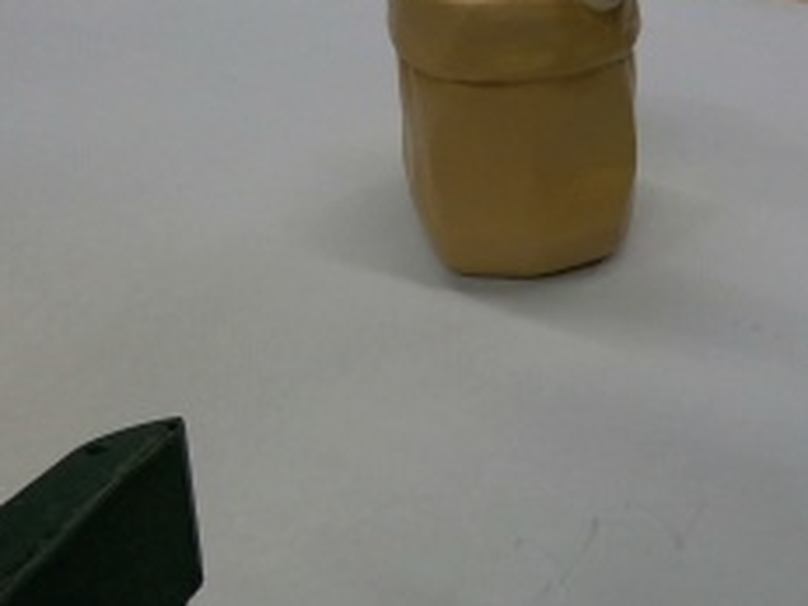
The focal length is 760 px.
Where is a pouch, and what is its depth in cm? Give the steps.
Position in the image: (515, 124)
Endpoints: (404, 127), (634, 127)
Span in pixels = 634 − 404 = 230 px
Physical span ≈ 6.2 cm
Depth = focal length × physical span / span in pixels = 760 × 6.2 / 230 = 20.5 cm
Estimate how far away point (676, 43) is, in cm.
33.3
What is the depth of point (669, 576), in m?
0.156
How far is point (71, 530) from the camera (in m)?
0.067
